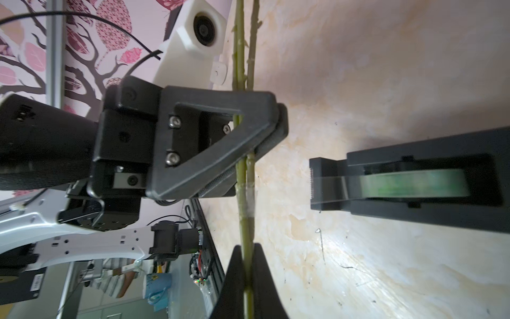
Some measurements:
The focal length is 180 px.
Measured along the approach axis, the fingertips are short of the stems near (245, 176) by 1.4 cm.
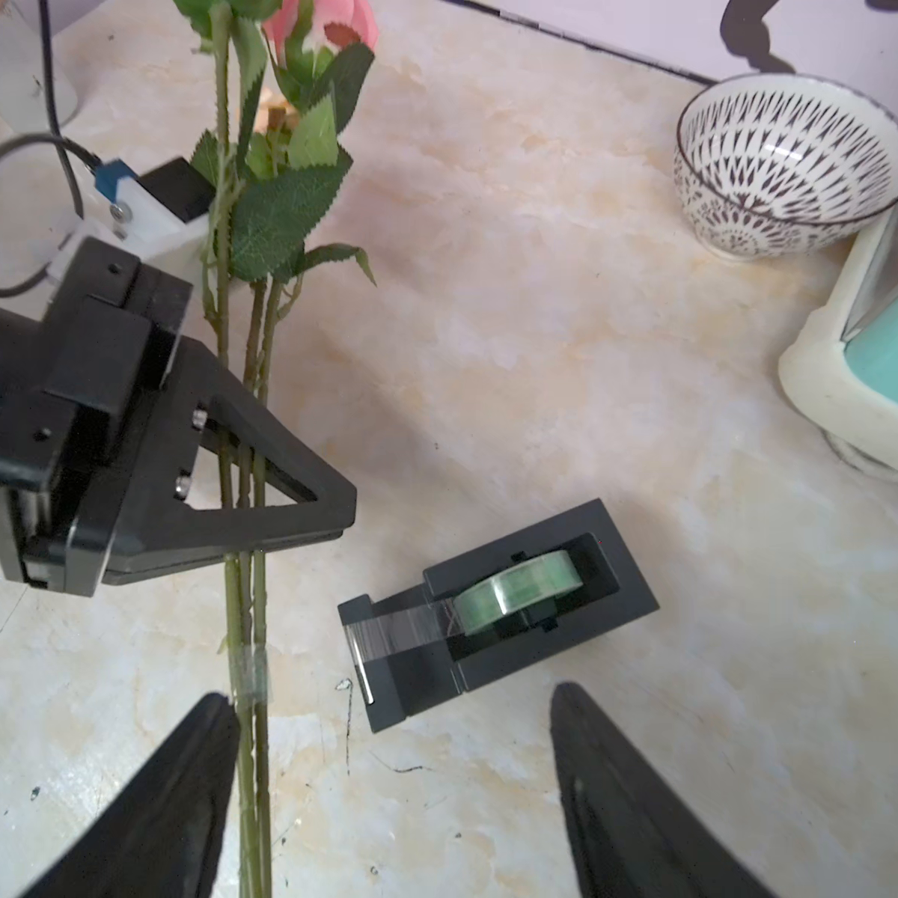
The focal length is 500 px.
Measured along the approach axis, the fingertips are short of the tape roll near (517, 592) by 7.5 cm.
